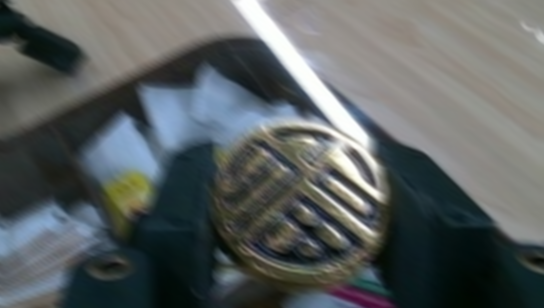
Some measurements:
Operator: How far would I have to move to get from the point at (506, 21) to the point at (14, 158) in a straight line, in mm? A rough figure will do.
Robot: 351 mm.
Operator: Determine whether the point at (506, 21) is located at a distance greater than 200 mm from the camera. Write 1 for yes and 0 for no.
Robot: 1
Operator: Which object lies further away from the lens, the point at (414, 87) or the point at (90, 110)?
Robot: The point at (414, 87).
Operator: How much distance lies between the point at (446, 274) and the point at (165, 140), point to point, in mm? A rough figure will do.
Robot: 204 mm.
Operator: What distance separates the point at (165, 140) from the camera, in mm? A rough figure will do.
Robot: 259 mm.
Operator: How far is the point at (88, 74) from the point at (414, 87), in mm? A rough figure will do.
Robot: 233 mm.
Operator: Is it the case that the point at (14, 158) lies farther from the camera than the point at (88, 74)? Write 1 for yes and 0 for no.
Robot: 0
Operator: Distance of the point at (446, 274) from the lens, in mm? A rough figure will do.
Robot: 74 mm.
